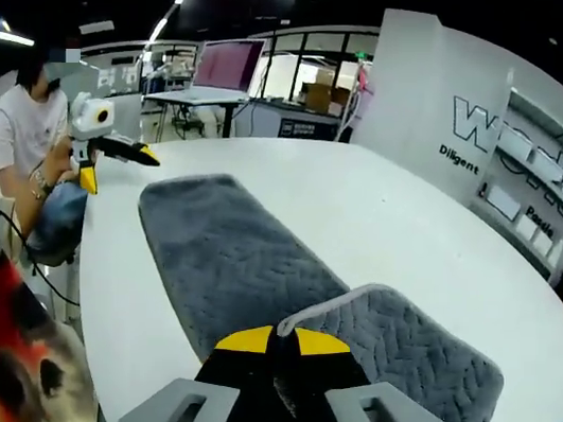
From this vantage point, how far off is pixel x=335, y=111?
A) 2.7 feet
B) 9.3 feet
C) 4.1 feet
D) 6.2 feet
B)
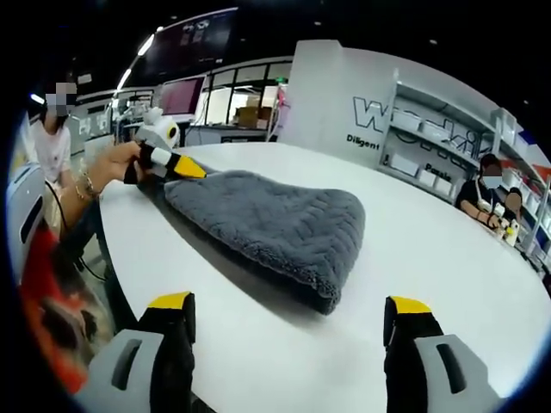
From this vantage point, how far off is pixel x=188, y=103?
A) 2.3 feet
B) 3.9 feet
A)
